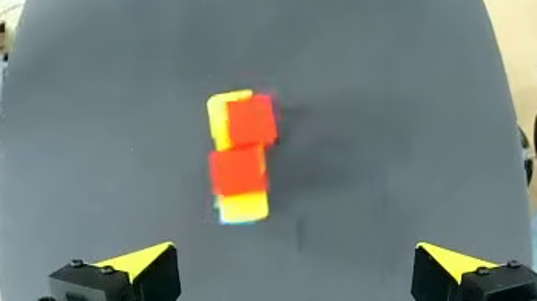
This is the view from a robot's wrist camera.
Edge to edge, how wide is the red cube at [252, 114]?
approx. 29 mm

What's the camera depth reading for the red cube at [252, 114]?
approx. 205 mm

